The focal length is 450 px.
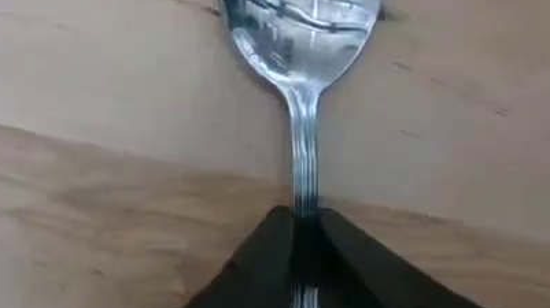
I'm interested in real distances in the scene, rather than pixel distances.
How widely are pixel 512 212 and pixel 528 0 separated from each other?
53mm

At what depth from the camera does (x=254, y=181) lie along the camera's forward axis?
10.5 cm

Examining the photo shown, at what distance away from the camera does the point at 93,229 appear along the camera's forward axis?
0.101 metres

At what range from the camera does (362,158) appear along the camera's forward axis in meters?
0.106

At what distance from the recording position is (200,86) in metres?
0.104

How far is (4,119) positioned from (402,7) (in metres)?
0.098

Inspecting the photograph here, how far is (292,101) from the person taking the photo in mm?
103

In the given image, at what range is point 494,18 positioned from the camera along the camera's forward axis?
109 mm

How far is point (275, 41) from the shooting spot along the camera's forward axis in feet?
0.333

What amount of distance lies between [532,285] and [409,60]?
2.51 inches

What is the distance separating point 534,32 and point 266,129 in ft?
0.231

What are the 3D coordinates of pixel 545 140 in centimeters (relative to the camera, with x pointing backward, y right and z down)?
(-11.1, 6.7, -0.3)

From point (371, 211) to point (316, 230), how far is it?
0.019 m

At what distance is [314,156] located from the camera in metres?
0.104

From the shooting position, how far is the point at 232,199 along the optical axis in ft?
0.343

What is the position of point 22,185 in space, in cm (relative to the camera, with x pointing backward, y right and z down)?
(-10.0, -5.9, 0.7)

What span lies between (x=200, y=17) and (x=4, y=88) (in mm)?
49

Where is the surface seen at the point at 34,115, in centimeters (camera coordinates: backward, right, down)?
(-10.0, -5.6, -0.9)
